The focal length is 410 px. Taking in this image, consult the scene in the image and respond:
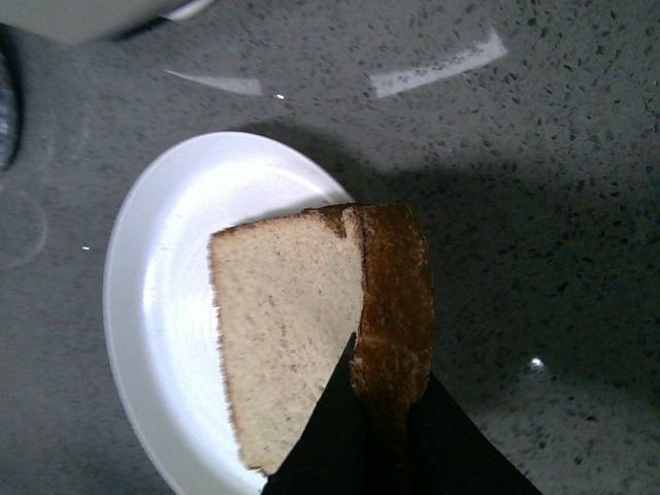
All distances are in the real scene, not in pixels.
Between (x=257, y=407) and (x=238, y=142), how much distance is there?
11.2 centimetres

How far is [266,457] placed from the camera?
17.3 centimetres

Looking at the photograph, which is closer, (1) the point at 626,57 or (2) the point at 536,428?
(1) the point at 626,57

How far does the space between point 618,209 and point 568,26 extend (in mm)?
56

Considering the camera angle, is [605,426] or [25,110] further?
[25,110]

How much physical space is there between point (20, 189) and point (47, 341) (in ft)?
0.406

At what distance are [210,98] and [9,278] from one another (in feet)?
0.924

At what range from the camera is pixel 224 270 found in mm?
181

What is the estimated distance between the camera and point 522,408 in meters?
0.137

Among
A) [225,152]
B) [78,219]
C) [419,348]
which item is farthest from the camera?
[78,219]

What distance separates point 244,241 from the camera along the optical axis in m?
0.168

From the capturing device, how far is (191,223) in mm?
210

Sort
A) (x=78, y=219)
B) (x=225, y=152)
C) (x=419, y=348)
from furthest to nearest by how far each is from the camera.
(x=78, y=219) > (x=225, y=152) > (x=419, y=348)

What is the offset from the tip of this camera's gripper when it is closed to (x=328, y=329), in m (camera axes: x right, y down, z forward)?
(-0.009, 0.004, 0.041)

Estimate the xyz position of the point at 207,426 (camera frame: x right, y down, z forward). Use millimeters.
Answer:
(-66, 94, 220)

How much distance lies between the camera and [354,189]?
16.3 cm

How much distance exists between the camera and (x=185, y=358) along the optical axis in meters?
0.224

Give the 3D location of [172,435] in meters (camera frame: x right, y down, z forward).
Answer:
(-0.087, 0.102, 0.226)

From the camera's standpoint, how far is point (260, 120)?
0.187 m

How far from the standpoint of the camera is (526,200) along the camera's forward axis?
0.130m

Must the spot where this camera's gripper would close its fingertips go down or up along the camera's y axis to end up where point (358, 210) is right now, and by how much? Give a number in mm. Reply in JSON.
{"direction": "up", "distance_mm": 32}

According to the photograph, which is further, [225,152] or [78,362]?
[78,362]

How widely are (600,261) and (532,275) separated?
1.9 cm

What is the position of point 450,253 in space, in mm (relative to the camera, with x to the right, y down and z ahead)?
(42, 0, 145)

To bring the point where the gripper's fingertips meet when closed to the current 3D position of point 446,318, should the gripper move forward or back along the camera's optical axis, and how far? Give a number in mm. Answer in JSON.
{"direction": "forward", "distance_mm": 47}

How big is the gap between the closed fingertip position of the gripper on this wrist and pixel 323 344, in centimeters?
4.7

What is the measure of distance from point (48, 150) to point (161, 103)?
0.133 meters
